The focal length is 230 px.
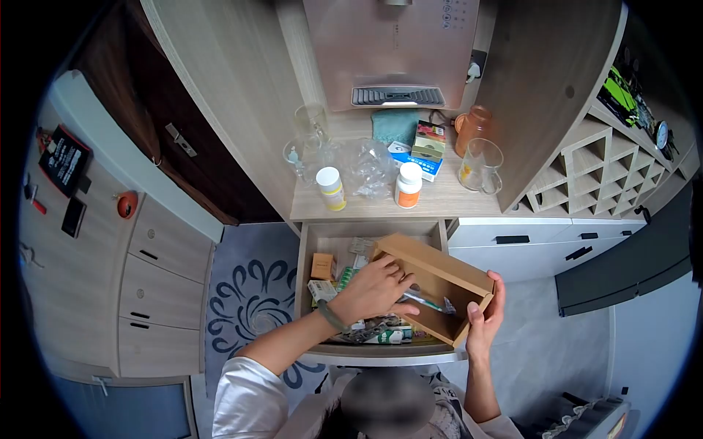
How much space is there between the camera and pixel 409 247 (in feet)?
1.203

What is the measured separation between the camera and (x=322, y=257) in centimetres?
54.6

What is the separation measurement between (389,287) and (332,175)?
8.90 inches

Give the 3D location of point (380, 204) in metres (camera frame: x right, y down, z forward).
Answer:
(0.037, -0.059, 0.499)

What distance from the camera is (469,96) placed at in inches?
20.42

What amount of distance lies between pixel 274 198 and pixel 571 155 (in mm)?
590

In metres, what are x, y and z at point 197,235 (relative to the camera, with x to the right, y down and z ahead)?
(-1.273, 0.029, 1.380)

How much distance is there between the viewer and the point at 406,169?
407 millimetres

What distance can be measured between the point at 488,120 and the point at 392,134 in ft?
0.848

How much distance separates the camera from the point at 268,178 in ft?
1.302

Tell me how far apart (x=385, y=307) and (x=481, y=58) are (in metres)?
0.625

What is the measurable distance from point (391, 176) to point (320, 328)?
346 mm

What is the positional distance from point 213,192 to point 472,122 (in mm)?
1493

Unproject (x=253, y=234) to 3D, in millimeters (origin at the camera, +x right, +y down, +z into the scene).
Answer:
(-905, 29, 1696)

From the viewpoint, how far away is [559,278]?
1277 mm

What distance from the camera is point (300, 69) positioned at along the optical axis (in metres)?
0.469

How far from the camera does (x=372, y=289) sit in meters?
0.334

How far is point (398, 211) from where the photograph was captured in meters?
0.488
